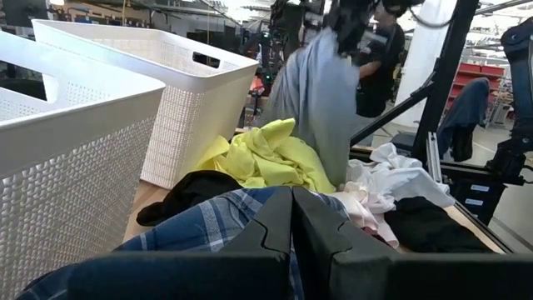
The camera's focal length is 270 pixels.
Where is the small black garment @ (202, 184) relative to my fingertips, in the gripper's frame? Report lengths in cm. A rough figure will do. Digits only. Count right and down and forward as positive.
-10, +11, +24
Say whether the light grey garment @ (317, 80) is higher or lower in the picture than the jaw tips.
higher
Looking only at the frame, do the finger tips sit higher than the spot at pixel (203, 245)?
yes
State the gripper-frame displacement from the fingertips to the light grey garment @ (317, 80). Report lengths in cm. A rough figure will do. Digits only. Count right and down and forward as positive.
+8, -1, +39
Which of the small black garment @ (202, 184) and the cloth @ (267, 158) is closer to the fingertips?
small black garment
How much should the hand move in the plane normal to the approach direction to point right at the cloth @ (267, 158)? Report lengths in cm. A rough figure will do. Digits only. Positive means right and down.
-1, +12
